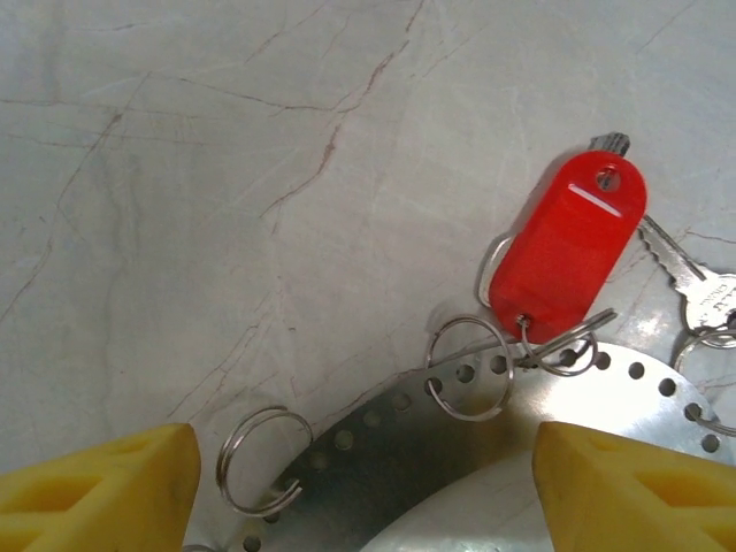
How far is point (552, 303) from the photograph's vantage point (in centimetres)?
10.5

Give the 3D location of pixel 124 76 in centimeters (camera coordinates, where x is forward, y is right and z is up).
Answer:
(11.3, -6.0, 5.1)

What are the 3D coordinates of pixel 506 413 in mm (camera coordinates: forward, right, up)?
(107, 34, -32)

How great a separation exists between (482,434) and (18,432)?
112mm

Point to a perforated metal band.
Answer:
(428,446)

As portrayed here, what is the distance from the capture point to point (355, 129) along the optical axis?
0.364 feet

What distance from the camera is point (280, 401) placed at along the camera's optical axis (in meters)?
0.108

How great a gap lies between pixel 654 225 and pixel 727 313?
27mm

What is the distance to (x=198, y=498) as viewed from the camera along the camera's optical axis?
0.108m

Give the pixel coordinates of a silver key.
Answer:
(696, 288)

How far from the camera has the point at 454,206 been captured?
110mm

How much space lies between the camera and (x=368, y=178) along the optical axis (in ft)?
0.362

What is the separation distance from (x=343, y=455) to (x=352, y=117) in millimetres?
82

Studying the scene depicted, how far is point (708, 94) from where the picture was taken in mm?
110

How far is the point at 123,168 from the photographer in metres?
0.112

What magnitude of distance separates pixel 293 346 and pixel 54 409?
0.061 meters
